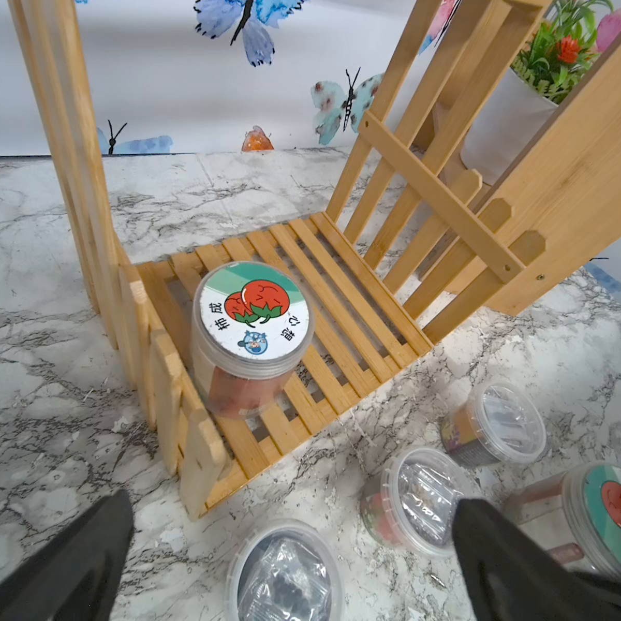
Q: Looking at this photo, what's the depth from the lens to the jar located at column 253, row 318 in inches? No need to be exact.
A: Roughly 9 inches.
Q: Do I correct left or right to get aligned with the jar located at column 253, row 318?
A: Left.
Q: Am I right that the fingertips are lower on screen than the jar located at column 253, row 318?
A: Yes.
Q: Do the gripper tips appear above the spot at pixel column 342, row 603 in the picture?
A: Yes.
